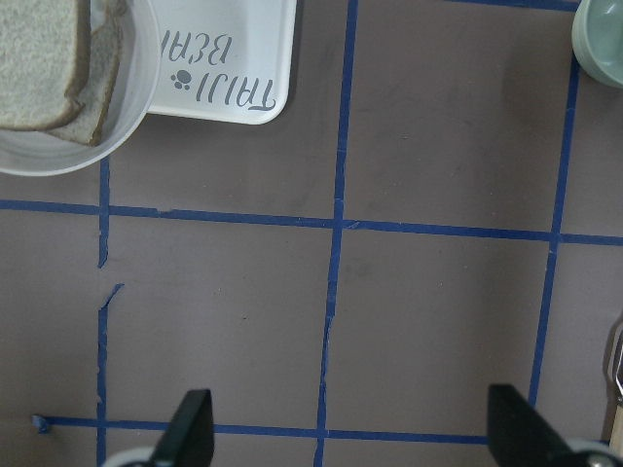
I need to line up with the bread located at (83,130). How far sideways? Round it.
It comes to 20 cm to the left.
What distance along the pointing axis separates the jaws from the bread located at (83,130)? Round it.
Still 21 cm.
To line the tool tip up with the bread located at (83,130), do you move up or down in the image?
Needs to go up.
